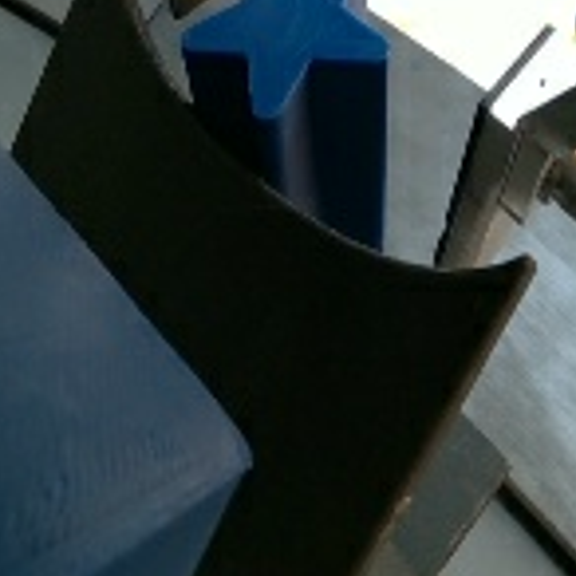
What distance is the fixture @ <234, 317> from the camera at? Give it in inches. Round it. 5 inches from the camera.
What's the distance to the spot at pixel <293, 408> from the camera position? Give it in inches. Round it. About 4 inches.
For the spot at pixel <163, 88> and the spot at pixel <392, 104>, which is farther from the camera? The farther one is the spot at pixel <392, 104>.
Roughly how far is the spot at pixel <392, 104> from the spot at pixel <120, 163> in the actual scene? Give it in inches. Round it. About 13 inches, straight-line.
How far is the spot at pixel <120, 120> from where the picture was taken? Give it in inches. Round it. It's roughly 5 inches from the lens.
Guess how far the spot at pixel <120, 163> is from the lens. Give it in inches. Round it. Somewhere near 5 inches.
